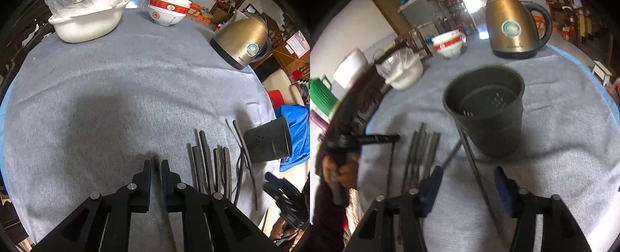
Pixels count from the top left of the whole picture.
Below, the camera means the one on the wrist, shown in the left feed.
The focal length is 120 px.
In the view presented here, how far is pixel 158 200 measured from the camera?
114 millimetres

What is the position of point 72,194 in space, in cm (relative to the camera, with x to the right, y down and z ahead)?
(-8.6, 6.5, 9.1)

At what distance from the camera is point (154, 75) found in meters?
0.16

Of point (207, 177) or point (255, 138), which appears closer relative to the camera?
point (207, 177)

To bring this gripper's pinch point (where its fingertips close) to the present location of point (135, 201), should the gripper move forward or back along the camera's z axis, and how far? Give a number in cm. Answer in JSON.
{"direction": "back", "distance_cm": 6.3}

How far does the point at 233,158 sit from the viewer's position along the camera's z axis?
0.15 metres

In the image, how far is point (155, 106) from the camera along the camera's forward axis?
143mm

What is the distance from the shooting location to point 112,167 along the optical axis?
0.11 meters

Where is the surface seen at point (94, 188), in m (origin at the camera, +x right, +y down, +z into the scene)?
(-0.061, 0.056, 0.101)

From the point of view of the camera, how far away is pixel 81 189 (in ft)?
0.31

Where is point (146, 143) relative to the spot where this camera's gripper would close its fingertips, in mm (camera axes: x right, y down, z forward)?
(-9, -23, -3)

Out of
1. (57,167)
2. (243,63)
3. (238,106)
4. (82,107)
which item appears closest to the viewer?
(57,167)

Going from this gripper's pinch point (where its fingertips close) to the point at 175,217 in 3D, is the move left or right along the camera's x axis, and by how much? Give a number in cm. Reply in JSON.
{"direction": "right", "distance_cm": 2.5}

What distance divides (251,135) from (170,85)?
18.0 cm

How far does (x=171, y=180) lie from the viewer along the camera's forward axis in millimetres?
88

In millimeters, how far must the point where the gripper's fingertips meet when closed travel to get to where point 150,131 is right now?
37

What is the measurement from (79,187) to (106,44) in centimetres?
22.2

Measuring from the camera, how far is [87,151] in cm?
10.9

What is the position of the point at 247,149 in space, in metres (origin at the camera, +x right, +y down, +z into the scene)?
(0.174, 0.030, 0.172)

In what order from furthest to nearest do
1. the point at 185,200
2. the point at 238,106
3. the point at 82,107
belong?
1. the point at 238,106
2. the point at 82,107
3. the point at 185,200

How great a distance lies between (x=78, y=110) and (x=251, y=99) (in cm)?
37.5

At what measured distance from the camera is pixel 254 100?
0.776ft

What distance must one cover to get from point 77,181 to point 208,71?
0.27m

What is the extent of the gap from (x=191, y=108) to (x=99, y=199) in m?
0.15

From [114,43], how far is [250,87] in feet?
1.22

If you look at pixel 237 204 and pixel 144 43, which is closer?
pixel 237 204

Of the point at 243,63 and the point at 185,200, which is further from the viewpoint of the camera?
the point at 243,63
